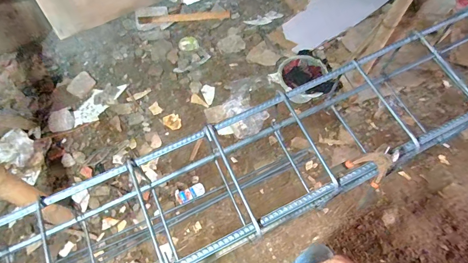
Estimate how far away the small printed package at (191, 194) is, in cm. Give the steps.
Opposite edges: (175, 198), (204, 188)
True span ≈ 14.4 cm
Span in the image = √((204 - 175)² + (198 - 188)²) = 31 px
Focal length ≈ 310 px
Depth = focal length · true span / span in the image = 310 · 14.4 / 31 = 144.0 cm
